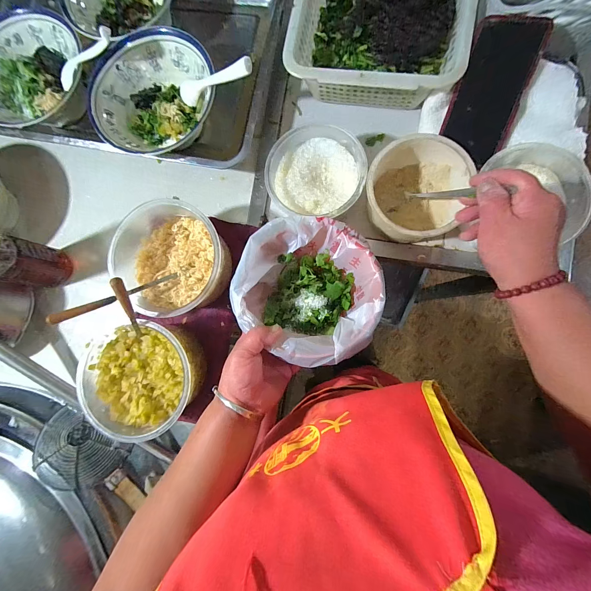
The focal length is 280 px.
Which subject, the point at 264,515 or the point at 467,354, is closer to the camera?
the point at 264,515

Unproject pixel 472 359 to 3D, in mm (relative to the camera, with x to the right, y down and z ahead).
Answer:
(772, 278, 1229)

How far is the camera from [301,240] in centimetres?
38.4

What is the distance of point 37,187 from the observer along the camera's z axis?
50.8cm

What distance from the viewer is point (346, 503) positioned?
0.617ft

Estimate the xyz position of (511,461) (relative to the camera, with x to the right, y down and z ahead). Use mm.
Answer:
(864, 662, 1128)

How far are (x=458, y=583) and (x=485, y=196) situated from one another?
0.994ft

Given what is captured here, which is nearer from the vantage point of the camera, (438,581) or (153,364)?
(438,581)

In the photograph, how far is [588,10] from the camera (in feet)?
1.091

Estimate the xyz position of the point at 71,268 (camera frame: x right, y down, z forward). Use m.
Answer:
(-0.390, -0.046, 0.491)

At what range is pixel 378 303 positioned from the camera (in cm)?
34.2

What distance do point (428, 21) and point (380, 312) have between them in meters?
0.394

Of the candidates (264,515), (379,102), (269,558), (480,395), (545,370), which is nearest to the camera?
(269,558)

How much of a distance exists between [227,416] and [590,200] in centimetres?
50.0

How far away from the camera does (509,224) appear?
0.872ft

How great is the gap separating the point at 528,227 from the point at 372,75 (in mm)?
275

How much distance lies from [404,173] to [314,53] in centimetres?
23.1

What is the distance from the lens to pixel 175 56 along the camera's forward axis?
44.2 centimetres

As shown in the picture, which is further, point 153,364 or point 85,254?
point 85,254

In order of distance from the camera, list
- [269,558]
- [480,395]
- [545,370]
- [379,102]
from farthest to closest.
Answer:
[480,395]
[379,102]
[545,370]
[269,558]

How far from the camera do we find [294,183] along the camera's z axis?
406 millimetres

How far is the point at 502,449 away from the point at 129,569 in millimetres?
1402

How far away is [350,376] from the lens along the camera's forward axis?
570 millimetres
